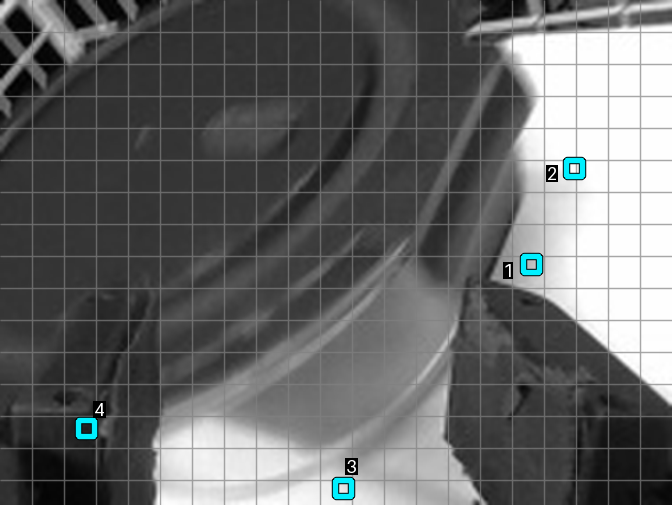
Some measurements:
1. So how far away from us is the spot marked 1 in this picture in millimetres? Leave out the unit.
448
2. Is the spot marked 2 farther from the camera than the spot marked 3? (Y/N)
Y.
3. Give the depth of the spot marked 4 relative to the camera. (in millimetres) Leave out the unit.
73
